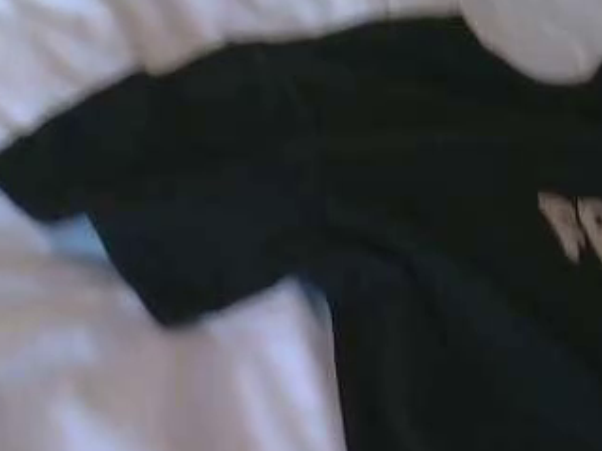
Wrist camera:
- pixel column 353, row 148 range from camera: 17.7 inches
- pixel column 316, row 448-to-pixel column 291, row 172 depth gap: 3.8 inches
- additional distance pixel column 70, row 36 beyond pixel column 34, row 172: 3.2 inches
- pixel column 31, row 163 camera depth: 15.0 inches
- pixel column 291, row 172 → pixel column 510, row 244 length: 5.1 inches
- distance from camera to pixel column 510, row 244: 16.8 inches
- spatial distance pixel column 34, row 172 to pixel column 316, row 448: 7.8 inches
